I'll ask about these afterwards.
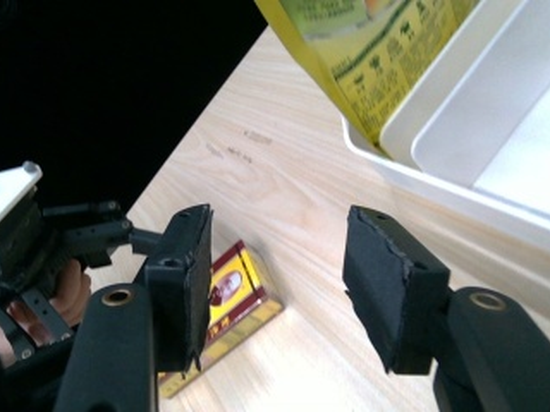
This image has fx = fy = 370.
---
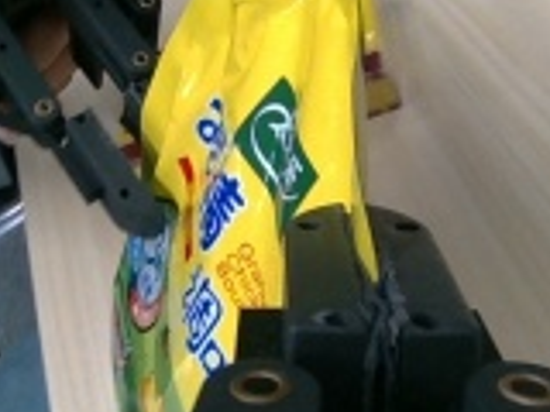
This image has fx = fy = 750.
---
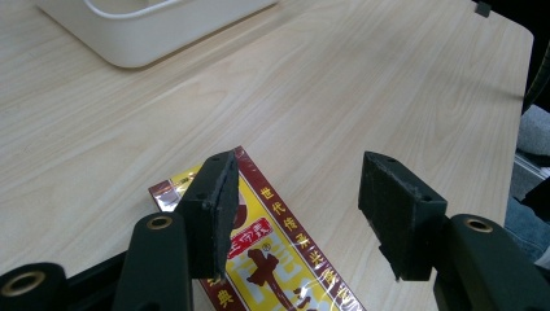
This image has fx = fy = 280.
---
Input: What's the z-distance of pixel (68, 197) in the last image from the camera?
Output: I'd say 15.8 centimeters.
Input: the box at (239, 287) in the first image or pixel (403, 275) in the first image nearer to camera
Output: Pixel (403, 275) in the first image sits closer.
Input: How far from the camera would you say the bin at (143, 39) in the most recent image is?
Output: Roughly 19.8 centimeters.
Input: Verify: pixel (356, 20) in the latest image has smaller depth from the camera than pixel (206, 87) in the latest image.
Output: No.
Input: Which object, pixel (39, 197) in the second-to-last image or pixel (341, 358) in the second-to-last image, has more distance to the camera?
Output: My answer is pixel (39, 197) in the second-to-last image.
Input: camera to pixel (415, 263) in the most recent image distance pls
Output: Pixel (415, 263) in the most recent image sits about 7.4 centimeters away.
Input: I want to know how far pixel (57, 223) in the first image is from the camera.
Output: That's 26.2 centimeters.
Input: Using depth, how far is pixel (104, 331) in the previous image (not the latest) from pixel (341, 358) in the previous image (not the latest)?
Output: It comes to 24.6 centimeters.
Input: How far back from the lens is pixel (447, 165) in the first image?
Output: Estimated at 20.1 centimeters.
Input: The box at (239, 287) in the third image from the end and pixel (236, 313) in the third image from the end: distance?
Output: approx 1.8 centimeters
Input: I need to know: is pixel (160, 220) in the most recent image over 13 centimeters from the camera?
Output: No.
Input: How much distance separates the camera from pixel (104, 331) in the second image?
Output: I'd estimate 31.0 centimeters.
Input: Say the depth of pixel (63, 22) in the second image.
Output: Approximately 26.6 centimeters.
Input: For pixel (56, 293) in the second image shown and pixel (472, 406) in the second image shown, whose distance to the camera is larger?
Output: That would be pixel (56, 293) in the second image shown.
